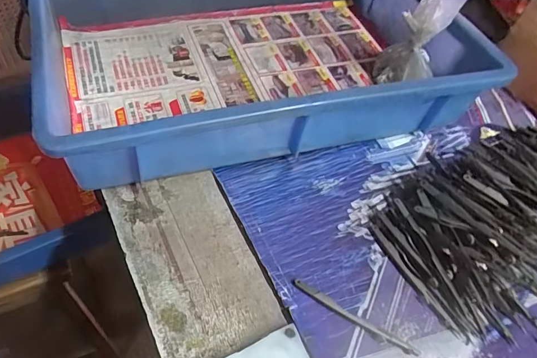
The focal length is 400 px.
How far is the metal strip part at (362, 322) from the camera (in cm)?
30.6
